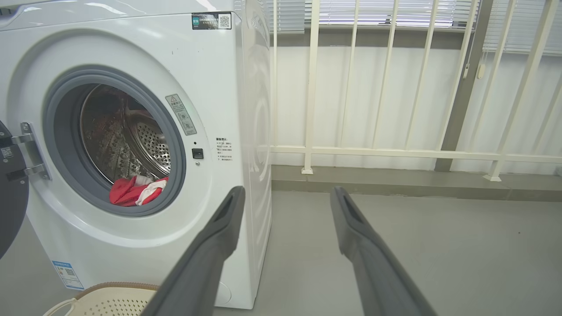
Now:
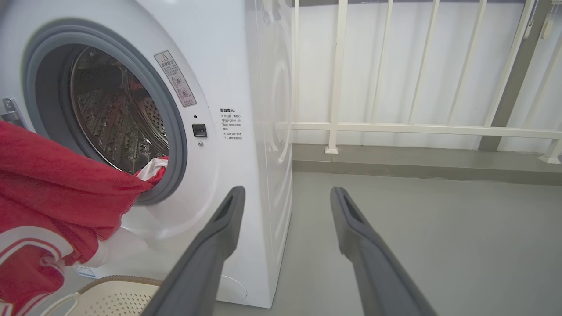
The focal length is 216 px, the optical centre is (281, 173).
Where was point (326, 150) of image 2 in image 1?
[302, 171]
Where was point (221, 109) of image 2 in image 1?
[217, 138]
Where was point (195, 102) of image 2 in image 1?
[195, 132]
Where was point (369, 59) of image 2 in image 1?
[338, 93]
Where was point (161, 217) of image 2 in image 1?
[156, 227]
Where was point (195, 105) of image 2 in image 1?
[195, 134]
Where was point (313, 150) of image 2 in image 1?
[290, 171]
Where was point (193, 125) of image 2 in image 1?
[192, 149]
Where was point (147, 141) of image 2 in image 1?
[138, 161]
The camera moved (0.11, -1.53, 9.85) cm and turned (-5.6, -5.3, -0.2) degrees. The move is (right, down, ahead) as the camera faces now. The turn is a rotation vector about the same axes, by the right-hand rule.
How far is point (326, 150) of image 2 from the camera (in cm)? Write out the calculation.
Same point in image 1: (302, 171)
Lens distortion: small
Corrected for the turn = (302, 171) rotated by (5.6, 5.3, 0.2) degrees = (323, 150)
Parallax in x = 323 - 326 = -3 px, too small to triangulate
Depth by eye ≈ 121.6 cm
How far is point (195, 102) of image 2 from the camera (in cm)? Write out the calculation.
Same point in image 1: (195, 132)
Lens distortion: small
Corrected for the turn = (195, 132) rotated by (5.6, 5.3, 0.2) degrees = (216, 111)
Parallax in x = 216 - 195 = 21 px
Pixels from centre = 216 - 281 = -65 px
Depth = (focal length × move right - pixels from centre × move ahead) / parallax = (216 × 0.11 - (-65) × 9.85) / 21 = (23.76 - (-640.25)) / 21 = 664.01 / 21 = 31.6 cm
